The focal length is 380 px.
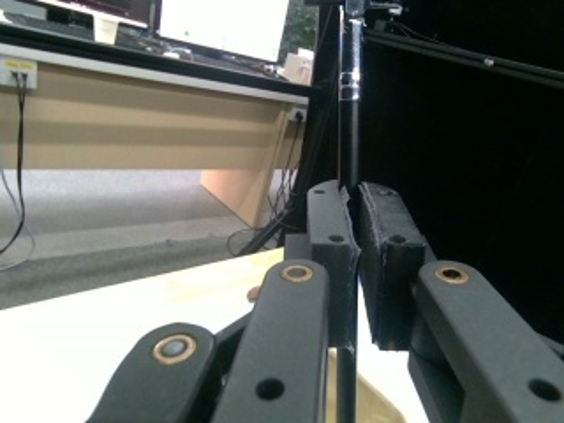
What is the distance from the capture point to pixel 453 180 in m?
1.051

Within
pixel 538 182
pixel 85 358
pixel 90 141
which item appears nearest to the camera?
pixel 85 358

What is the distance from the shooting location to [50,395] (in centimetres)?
26.7

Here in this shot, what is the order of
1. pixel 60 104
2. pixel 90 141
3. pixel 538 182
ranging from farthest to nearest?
1. pixel 90 141
2. pixel 60 104
3. pixel 538 182

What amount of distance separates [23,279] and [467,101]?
1.542 metres

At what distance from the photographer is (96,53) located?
1.240 m

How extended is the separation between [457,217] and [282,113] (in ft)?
3.351

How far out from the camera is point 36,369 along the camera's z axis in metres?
0.301

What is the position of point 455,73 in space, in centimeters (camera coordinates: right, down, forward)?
(48.7, -38.8, 103.3)

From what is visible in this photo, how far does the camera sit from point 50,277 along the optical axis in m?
1.417

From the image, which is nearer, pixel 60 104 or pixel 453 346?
pixel 453 346

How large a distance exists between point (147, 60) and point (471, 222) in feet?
3.804

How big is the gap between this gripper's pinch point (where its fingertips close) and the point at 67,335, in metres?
0.316

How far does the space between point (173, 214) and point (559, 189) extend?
1.704 m

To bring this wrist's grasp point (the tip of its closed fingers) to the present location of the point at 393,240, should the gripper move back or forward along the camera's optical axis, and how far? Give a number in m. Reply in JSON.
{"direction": "back", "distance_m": 0.028}

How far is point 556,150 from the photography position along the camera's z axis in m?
0.848

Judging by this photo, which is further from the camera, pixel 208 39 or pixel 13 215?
pixel 208 39

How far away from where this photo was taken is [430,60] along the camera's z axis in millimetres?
1092

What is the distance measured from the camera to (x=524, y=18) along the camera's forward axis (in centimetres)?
95.2

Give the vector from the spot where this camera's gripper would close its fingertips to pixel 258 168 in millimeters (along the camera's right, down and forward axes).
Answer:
(-132, -216, 1806)

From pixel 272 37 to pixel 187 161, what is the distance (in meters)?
0.854

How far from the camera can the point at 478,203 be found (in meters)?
0.999

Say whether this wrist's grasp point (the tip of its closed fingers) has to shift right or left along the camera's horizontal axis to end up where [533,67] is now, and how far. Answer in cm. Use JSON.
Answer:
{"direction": "right", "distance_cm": 58.7}

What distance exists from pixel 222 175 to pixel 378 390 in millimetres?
2132

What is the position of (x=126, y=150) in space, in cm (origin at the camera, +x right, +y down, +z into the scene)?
(-58.5, -23.0, 149.3)

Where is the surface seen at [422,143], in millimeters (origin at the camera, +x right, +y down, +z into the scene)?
(423, -204, 1121)

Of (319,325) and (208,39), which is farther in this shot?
(208,39)
